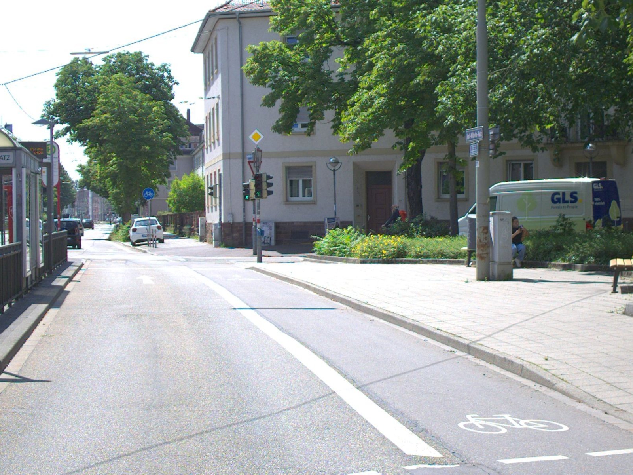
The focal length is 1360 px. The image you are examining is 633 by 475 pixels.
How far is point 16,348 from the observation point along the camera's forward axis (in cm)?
1439

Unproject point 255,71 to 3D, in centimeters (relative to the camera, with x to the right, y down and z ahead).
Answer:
(-268, -723, 5957)

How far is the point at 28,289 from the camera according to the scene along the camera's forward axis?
850 inches

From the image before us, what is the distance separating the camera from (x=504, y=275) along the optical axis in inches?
1055

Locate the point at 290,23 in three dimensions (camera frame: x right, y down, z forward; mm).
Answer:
(-994, -8114, 51738)

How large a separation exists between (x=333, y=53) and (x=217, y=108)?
20403 millimetres

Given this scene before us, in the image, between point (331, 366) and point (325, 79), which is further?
point (325, 79)

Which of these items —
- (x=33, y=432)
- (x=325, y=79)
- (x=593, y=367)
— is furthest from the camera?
(x=325, y=79)

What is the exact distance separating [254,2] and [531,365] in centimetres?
4775

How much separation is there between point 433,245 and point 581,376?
2255 cm

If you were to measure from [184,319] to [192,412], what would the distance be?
8.92 meters

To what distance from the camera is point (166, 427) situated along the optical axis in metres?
9.96

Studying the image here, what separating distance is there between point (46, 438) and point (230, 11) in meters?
51.1

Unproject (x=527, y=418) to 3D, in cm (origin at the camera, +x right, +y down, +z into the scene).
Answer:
(167, 142, 1069)

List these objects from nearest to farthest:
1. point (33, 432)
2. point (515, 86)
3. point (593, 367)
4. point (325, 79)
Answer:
point (33, 432)
point (593, 367)
point (515, 86)
point (325, 79)

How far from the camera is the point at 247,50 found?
59608mm

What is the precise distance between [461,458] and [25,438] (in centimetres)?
301

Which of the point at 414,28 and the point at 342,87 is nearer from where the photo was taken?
the point at 414,28

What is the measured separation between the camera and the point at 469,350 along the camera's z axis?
51.7 ft

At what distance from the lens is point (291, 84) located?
52.3 m

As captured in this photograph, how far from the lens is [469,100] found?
31.8 metres

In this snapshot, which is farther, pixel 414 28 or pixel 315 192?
pixel 315 192

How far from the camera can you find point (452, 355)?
1511cm
